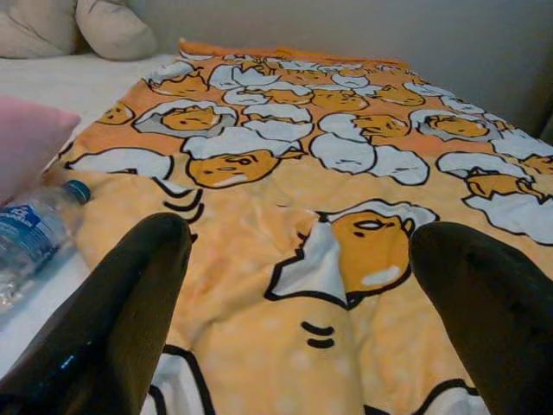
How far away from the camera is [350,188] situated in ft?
1.58

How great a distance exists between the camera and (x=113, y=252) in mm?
75

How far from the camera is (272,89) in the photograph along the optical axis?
2.844 feet

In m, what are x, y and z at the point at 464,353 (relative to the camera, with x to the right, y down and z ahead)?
(0.044, 0.034, 0.082)

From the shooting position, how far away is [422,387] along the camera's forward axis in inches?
10.04

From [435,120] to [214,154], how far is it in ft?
1.63

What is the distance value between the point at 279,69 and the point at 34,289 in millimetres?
888

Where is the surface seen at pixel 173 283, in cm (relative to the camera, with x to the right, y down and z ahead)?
(-2.6, 1.9, 9.0)

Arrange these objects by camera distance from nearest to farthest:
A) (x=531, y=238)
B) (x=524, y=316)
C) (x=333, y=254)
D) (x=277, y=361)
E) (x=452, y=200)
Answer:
1. (x=524, y=316)
2. (x=277, y=361)
3. (x=333, y=254)
4. (x=531, y=238)
5. (x=452, y=200)

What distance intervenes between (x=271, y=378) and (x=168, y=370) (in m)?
0.07

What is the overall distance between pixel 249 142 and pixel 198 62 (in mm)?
497

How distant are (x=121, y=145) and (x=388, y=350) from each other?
474 mm

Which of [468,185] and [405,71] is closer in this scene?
[468,185]

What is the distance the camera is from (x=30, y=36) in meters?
1.00

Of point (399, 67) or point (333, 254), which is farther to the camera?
point (399, 67)

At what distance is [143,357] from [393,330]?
0.26 meters

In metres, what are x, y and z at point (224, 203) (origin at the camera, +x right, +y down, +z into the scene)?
(-0.054, -0.004, 0.374)

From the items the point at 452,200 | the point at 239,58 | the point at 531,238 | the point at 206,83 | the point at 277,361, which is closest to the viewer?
the point at 277,361

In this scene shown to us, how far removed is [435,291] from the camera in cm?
9.3

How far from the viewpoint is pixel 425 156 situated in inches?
22.98

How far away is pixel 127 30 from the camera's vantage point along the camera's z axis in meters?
1.02

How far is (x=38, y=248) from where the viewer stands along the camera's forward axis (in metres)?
0.31
